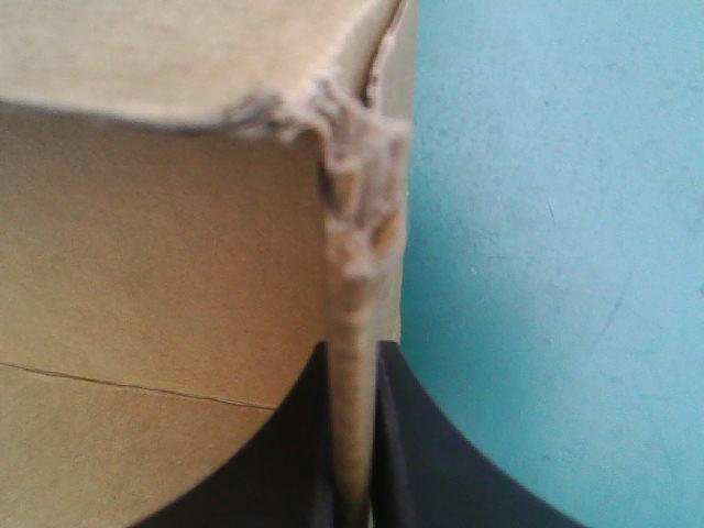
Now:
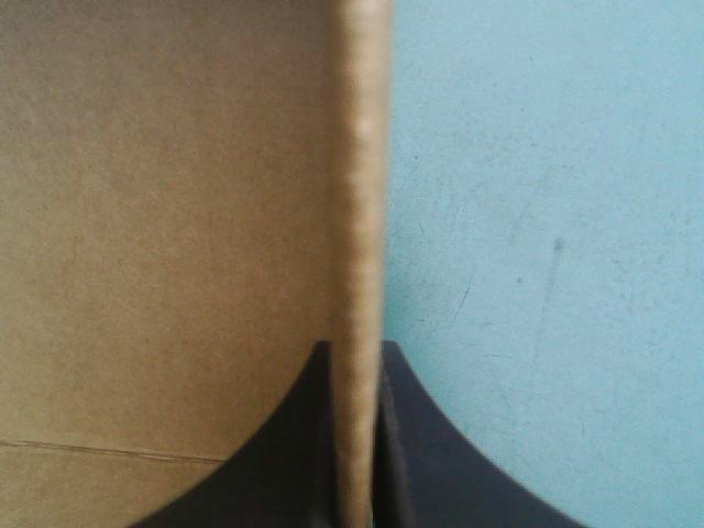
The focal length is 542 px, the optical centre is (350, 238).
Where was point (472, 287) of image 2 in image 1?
[628, 299]
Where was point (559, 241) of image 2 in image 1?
out of view
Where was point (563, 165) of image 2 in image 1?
out of view
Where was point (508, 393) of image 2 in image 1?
[679, 459]
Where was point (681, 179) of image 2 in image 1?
out of view
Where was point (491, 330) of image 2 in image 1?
[656, 365]
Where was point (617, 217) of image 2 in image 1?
out of view
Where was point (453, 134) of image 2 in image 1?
[607, 62]
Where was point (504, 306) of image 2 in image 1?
[679, 330]
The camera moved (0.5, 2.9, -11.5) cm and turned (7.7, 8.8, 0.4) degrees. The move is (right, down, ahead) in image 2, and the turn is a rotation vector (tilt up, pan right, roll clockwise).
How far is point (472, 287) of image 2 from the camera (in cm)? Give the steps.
Match in image 1: (628, 299)
Lens distortion: small
Without the rotation = (628, 299) rotated by (-7.7, -8.8, -0.4) degrees = (535, 367)
Parallax in y = 367 − 287 = 80 px
Pixels from centre = 367 − 238 = 129 px
Depth = (focal length × move down − pixels from centre × move ahead) ÷ parallax = (542 × 2.9 − 129 × (-11.5)) ÷ 80 = (1571.8 − (-1483.5)) ÷ 80 = 3055.3 ÷ 80 = 38.2 cm
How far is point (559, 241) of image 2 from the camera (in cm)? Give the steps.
Match in image 1: out of view, so can't triangulate
Estimated depth ≈ 38.9 cm
